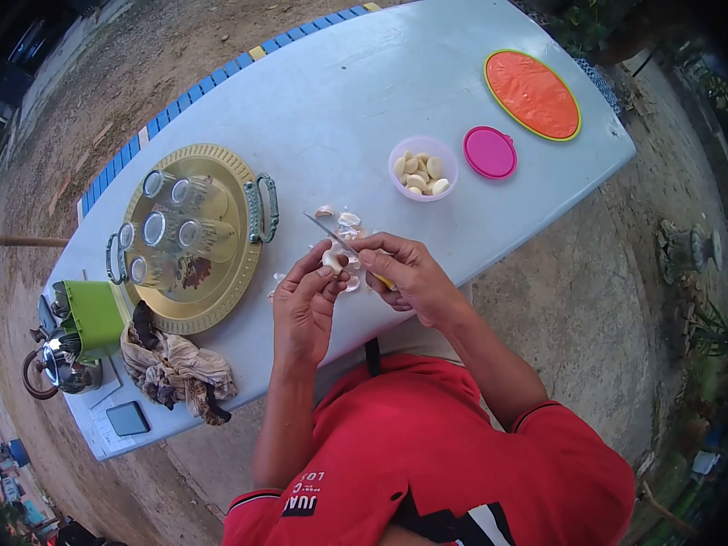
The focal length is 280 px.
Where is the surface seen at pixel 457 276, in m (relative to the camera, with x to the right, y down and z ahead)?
(0.142, 0.004, 0.410)

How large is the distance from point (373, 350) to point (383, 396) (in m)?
0.126

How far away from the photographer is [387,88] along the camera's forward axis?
417 millimetres

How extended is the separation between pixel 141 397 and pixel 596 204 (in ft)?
6.214

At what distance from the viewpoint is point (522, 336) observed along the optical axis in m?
1.023

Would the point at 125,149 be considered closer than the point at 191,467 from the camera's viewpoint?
Yes

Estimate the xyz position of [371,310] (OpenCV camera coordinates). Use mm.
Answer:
(11, 54, 406)

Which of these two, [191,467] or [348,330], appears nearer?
[348,330]

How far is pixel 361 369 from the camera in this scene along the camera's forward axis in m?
0.492

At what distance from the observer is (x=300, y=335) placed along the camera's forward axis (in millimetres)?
295

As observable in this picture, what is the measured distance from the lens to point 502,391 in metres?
0.309

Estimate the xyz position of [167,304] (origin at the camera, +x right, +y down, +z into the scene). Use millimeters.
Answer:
(-356, 55, 414)

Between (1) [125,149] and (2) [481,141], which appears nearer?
(2) [481,141]

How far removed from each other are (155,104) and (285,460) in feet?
6.436

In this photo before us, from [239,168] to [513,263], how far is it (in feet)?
3.445

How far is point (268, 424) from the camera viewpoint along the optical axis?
1.013 feet

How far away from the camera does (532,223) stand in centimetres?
40.3

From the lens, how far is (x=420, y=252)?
1.009 ft

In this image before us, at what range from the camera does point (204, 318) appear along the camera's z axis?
385mm

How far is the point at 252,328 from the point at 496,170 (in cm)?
47.1

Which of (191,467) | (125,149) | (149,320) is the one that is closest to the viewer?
(149,320)

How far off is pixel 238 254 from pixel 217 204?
0.097 metres

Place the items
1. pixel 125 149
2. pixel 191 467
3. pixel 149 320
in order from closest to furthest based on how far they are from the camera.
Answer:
pixel 149 320, pixel 125 149, pixel 191 467
